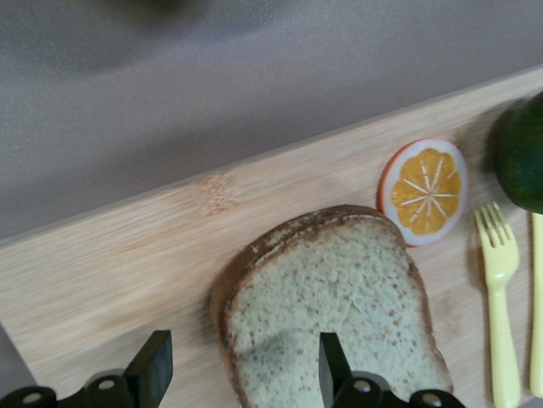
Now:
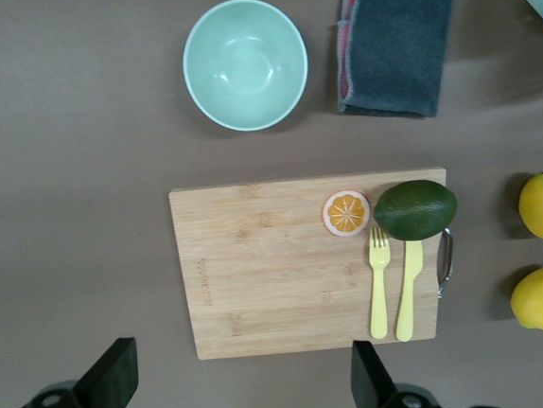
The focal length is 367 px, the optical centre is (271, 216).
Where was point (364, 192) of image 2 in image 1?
[455, 138]
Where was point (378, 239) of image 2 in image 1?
[496, 229]
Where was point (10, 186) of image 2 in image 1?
out of view
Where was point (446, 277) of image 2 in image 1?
out of view
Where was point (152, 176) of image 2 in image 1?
out of view
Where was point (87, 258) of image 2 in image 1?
out of view
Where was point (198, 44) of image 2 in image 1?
out of view
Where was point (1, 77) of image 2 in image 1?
out of view
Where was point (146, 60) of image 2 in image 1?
out of view
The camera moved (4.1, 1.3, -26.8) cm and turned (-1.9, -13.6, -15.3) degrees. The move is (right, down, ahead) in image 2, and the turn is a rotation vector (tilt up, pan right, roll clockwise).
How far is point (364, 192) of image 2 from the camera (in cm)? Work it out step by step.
Same point in image 1: (455, 138)
Lens distortion: small
Corrected for the turn = (455, 138) rotated by (1.9, 13.6, 15.3) degrees = (602, 184)
Parallax in x = 602 − 364 = 238 px
Pixels from centre = 602 − 271 = 331 px
Depth = (focal length × move right − pixels from centre × move ahead) / parallax = (367 × 4.1 − 331 × (-26.8)) / 238 = (1504.7 − (-8870.8)) / 238 = 10375.5 / 238 = 43.6 cm
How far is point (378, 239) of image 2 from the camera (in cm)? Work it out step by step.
Same point in image 1: (496, 229)
Lens distortion: small
Corrected for the turn = (496, 229) rotated by (1.9, 13.6, 15.3) degrees = (624, 302)
Parallax in x = 624 − 378 = 246 px
Pixels from centre = 624 − 271 = 353 px
Depth = (focal length × move right − pixels from centre × move ahead) / parallax = (367 × 4.1 − 353 × (-26.8)) / 246 = (1504.7 − (-9460.4)) / 246 = 10965.1 / 246 = 44.6 cm
